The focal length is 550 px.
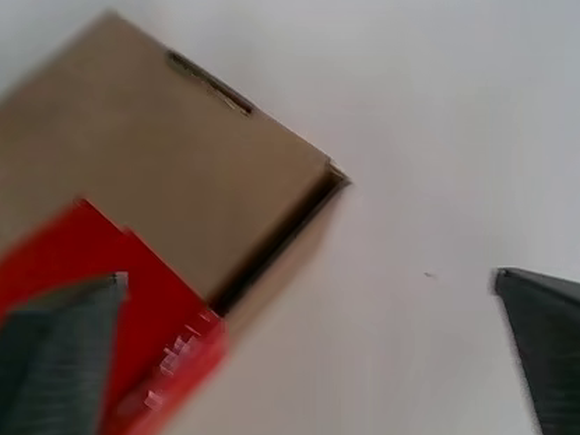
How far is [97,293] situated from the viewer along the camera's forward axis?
8.8 cm

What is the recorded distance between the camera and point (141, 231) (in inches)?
5.74

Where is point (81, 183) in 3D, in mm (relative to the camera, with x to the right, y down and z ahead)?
(-58, -9, 153)

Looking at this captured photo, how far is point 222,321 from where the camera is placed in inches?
5.49

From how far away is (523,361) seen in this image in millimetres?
93

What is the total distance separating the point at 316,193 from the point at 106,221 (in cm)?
5.7

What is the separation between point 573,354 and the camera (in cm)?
7.6

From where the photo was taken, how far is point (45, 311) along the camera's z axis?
7.4 cm

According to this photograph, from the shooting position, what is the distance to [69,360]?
0.244ft

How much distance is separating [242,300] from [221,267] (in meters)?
0.01

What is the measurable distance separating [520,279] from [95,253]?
10.1 centimetres

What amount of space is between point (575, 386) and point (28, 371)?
7.1 centimetres

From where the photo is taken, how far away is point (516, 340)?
0.313ft

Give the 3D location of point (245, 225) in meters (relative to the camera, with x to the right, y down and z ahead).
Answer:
(-0.012, 0.002, 0.148)

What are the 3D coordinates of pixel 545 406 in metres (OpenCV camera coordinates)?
(0.039, 0.029, 0.083)

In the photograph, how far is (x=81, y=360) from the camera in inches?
3.10
